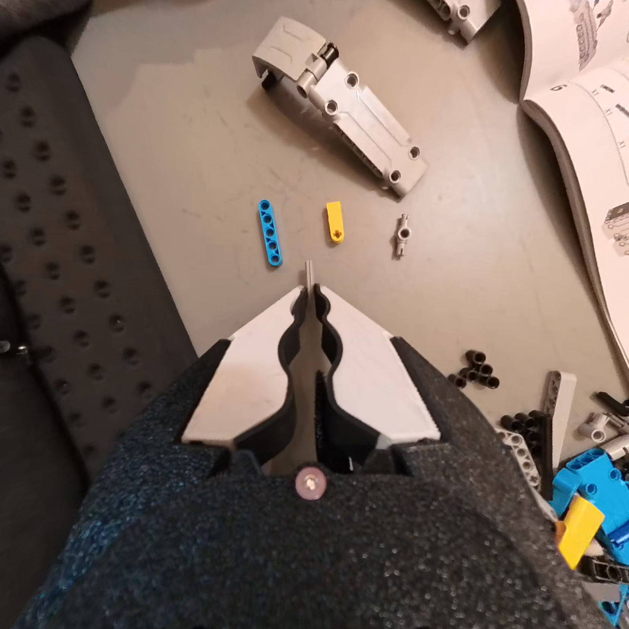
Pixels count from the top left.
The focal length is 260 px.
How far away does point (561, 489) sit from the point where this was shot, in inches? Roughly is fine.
around 6 inches

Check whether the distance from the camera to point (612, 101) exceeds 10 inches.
no

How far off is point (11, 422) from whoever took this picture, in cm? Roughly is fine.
around 15 centimetres

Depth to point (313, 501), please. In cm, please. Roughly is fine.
around 5 centimetres

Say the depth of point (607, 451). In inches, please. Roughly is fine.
around 6 inches

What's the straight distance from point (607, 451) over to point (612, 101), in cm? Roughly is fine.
around 19 centimetres

